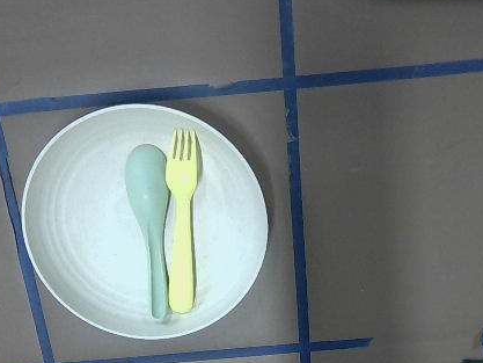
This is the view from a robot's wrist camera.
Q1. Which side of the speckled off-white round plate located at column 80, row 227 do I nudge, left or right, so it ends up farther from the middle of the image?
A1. Right.

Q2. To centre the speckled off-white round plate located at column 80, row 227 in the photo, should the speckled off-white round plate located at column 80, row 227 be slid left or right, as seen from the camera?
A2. Right.

